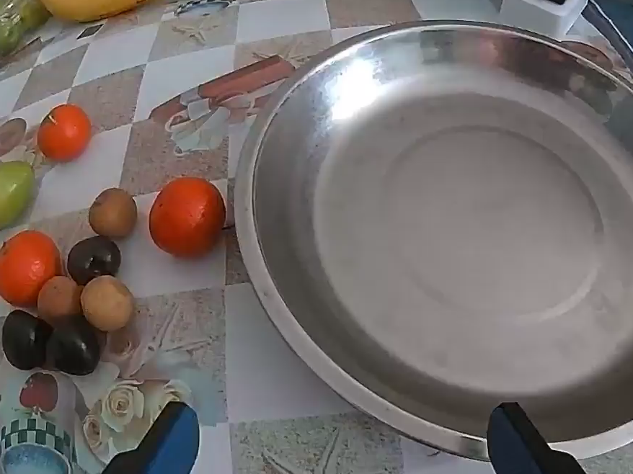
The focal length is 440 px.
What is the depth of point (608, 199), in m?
0.202
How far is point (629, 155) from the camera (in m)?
0.204
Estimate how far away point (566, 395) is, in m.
0.162
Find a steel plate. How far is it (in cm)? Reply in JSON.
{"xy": [471, 223], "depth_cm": 20.1}
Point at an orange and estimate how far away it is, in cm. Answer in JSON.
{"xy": [187, 214], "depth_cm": 17.8}
